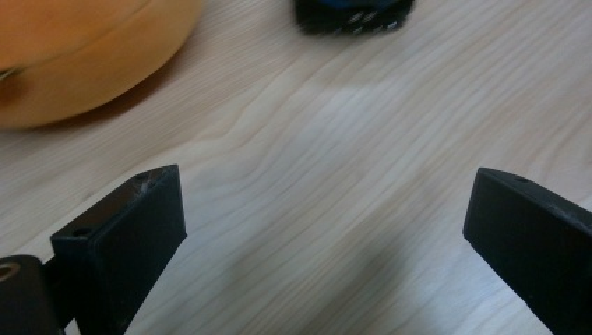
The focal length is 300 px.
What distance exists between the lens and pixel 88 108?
0.14 meters

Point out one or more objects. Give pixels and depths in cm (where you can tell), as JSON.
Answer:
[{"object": "car", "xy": [352, 14], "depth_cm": 15.8}, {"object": "plush", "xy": [76, 56]}]

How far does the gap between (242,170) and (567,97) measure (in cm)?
16.5

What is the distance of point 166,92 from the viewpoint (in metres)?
0.16

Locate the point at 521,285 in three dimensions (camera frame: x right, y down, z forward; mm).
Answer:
(55, 29, 73)

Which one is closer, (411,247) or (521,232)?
(521,232)

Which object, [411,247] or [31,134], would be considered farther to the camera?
[31,134]

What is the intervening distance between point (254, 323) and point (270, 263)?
0.02 metres

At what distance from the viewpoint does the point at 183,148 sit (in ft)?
0.47

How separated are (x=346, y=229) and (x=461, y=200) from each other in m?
0.05

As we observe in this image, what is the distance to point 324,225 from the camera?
12.7cm

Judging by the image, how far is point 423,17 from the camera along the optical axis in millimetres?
175

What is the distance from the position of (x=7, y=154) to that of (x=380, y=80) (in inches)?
7.40

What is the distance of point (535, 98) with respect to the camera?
0.496 ft

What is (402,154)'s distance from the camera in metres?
0.14

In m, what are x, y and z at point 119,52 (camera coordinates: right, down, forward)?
(-0.076, -0.050, 0.129)

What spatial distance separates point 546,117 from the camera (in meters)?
0.15
